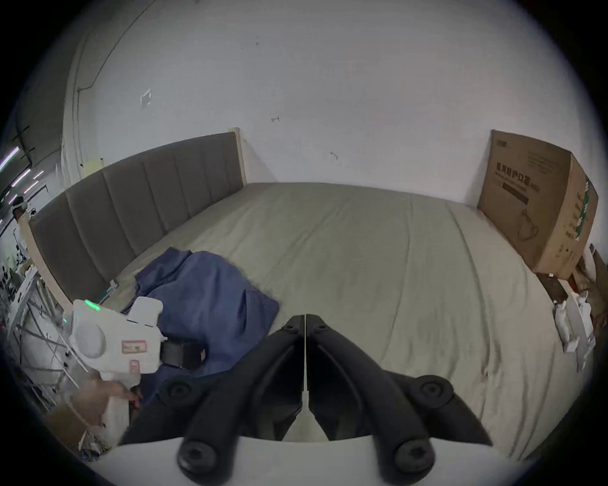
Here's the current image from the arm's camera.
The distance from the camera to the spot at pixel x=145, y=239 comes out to 51.2 cm.
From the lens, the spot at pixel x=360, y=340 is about 25.5 cm away.
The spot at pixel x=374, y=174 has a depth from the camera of 88.6 cm.
